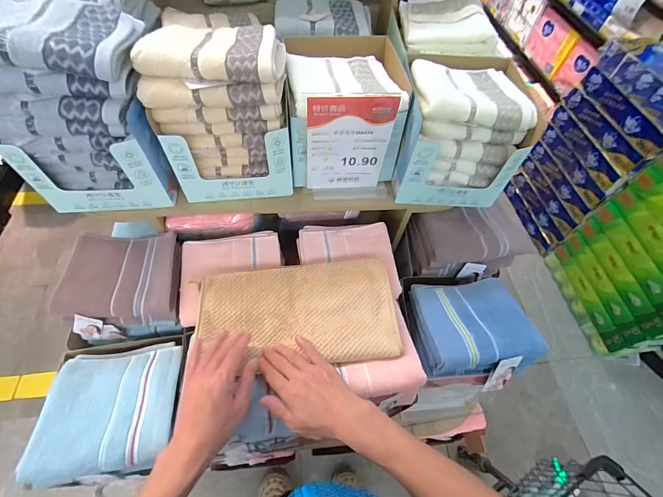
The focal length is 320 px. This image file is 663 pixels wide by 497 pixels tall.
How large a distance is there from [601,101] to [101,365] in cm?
206.0

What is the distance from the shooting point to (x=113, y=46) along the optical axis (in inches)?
16.32

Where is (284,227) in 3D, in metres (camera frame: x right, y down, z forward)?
(-0.112, -0.049, 0.764)

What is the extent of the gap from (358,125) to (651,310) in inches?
63.86

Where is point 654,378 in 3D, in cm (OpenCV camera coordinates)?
(166.0, 67.0, 165.3)

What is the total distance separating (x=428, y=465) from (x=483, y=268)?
16.64 inches

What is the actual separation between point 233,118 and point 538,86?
241.0cm

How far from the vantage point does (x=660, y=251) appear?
4.206 ft

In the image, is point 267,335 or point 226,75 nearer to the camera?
point 226,75

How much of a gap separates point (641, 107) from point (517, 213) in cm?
90.2

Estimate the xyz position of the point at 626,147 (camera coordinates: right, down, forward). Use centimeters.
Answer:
(126.5, -43.3, 137.7)

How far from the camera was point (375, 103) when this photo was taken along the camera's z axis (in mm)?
485

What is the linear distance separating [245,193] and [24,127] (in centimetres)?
31.7

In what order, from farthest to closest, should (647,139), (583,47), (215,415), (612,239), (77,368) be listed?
(583,47) → (612,239) → (647,139) → (77,368) → (215,415)

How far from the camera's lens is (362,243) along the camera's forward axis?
25.72 inches

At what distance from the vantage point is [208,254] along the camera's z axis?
0.623 metres

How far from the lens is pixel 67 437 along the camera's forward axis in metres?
0.462

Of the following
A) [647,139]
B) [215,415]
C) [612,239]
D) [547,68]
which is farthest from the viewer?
[547,68]

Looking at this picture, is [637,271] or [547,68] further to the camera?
[547,68]

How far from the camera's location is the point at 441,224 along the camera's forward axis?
650 mm

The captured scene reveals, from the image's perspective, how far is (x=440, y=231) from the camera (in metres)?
0.646

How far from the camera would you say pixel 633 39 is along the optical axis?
1432mm

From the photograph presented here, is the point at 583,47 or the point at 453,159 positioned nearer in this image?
the point at 453,159
